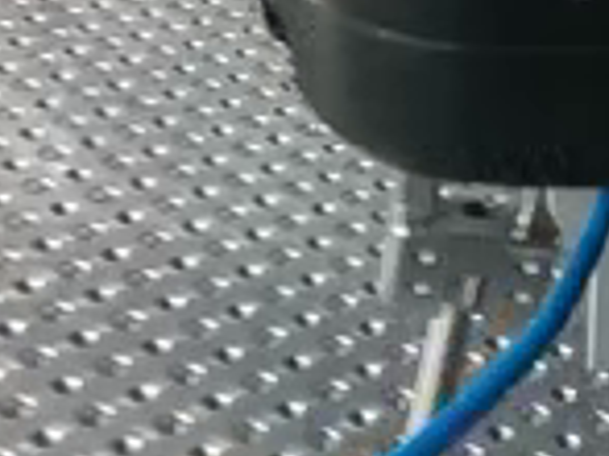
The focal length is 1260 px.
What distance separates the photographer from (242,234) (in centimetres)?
42.2

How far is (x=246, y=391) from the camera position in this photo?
14.29 inches

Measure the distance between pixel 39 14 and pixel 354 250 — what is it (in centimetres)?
18.2

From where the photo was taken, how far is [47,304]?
15.22 inches

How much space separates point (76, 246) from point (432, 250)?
8.17 inches

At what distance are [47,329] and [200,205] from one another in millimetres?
77

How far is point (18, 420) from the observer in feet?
1.139

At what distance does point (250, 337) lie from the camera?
0.380m

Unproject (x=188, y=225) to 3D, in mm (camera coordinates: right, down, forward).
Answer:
(-37, 0, 426)

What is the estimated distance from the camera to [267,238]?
1.386 feet

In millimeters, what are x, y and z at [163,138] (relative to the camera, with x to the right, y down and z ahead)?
(-48, -31, 463)

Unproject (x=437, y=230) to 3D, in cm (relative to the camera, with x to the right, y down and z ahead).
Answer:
(2.3, 0.0, 22.0)

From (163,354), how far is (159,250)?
4.9 cm

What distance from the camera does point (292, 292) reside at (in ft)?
1.313

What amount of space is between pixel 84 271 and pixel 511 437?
0.139m

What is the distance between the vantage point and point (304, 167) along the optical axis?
0.458 m

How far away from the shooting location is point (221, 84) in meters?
0.498

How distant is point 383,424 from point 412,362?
0.096ft
